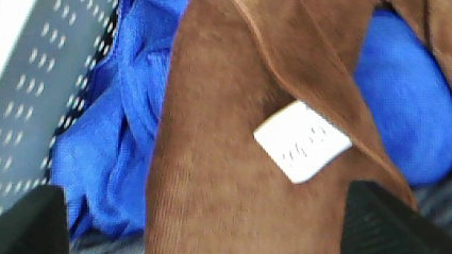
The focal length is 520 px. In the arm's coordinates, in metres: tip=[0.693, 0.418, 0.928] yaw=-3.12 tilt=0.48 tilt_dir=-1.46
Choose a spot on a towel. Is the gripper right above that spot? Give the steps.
Towel: at (232, 32)
Where the gripper would land: (207, 189)
Gap right in the picture ≈ 0.009 m
Gap up in the picture ≈ 0.065 m
Picture right, in the arm's axes = (cos(yaw), sin(yaw)) = (cos(-3.12), sin(-3.12)) = (-1.000, -0.022)
Picture up, in the arm's axes = (-sin(yaw), cos(yaw)) = (0.022, -1.000)
Move = gap right × picture right + gap up × picture up = 0.009 × (-1.000, -0.022) + 0.065 × (0.022, -1.000) = (-0.008, -0.065) m
Goal = tip + move = (0.693, 0.418) + (-0.008, -0.065) = (0.685, 0.353) m
Distance to move = √((-0.008)² + (-0.065)²) = 0.065 m
Lined up (within 0.02 m)? 0.065 ≥ 0.02, so no
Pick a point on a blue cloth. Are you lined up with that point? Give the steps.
Blue cloth: at (115, 139)
Where the gripper would land: (207, 189)
Gap right in the picture ≈ -0.044 m
Gap up in the picture ≈ 0.019 m
Picture right, in the arm's axes = (cos(yaw), sin(yaw)) = (cos(-3.12), sin(-3.12)) = (-1.000, -0.022)
Picture up, in the arm's axes = (-sin(yaw), cos(yaw)) = (0.022, -1.000)
Move = gap right × picture right + gap up × picture up = -0.044 × (-1.000, -0.022) + 0.019 × (0.022, -1.000) = (0.044, -0.018) m
Goal = tip + move = (0.693, 0.418) + (0.044, -0.018) = (0.737, 0.400) m
Distance to move = √(0.044² + (-0.018)²) = 0.048 m
Lined up (within 0.02 m)? 0.048 ≥ 0.02, so no
